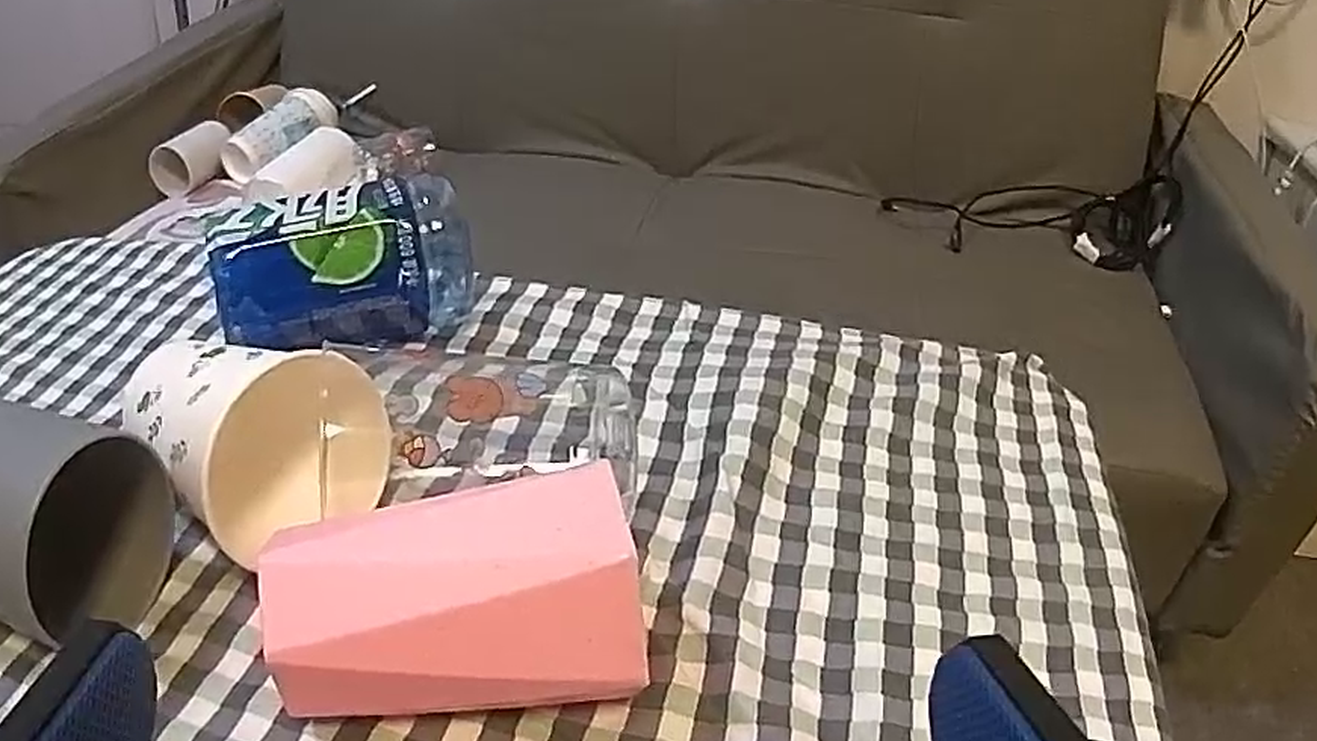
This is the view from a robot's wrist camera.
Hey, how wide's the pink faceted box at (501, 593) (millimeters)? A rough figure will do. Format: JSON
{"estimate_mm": 55}
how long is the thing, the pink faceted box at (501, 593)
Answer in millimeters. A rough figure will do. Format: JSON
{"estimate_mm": 94}
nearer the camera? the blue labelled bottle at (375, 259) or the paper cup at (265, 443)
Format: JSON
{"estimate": "paper cup"}
